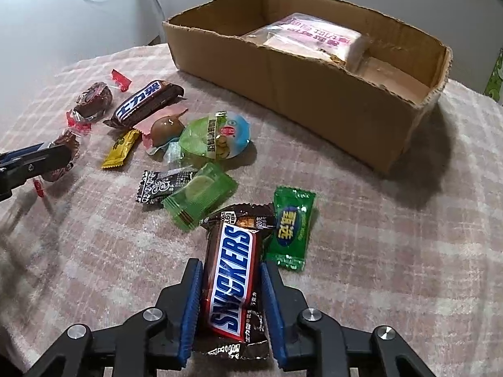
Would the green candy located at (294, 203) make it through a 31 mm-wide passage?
Yes.
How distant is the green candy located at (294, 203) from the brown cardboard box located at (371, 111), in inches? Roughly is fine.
3 in.
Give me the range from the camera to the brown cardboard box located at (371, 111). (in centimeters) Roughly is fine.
12 cm.
